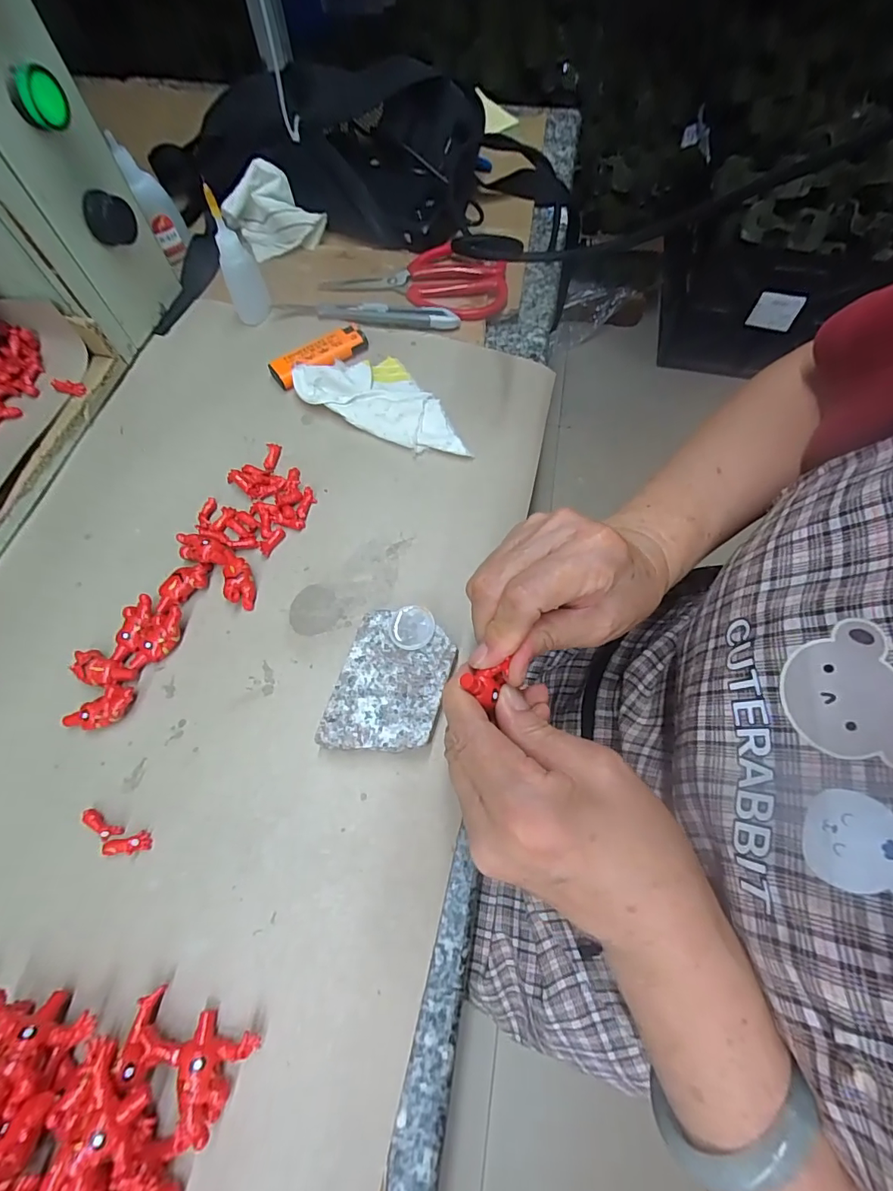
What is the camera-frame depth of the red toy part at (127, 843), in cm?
24.7
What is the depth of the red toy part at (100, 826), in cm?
25.2
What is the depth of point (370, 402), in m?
0.354
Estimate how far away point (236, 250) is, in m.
0.353
